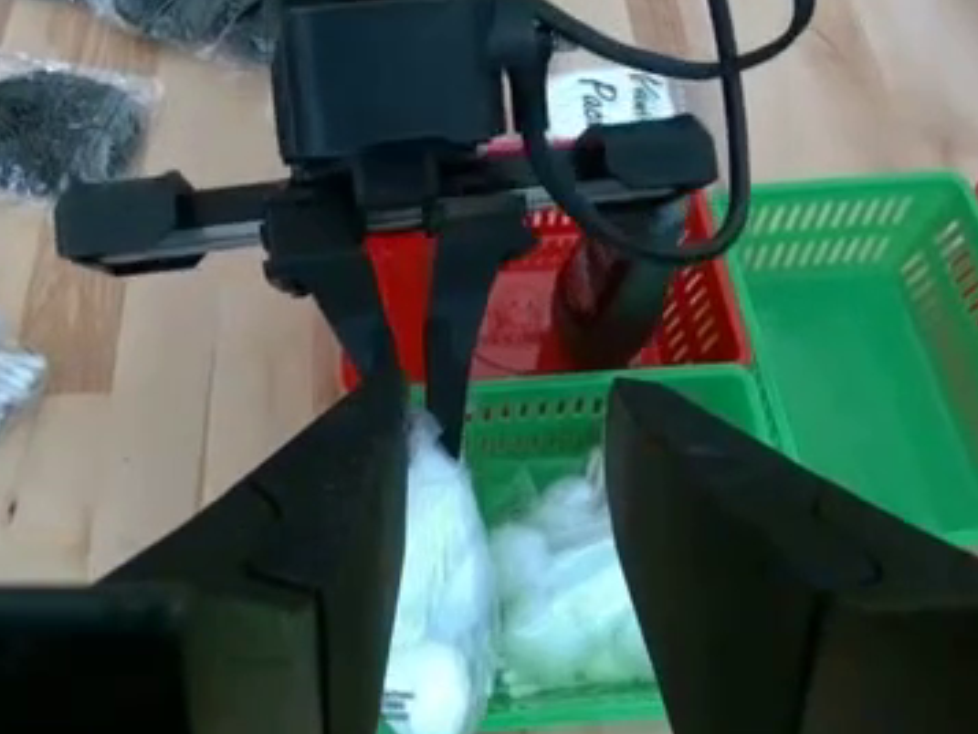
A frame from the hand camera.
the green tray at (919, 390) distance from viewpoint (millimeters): 382
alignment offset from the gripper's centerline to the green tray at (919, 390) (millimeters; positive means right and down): +204, +134
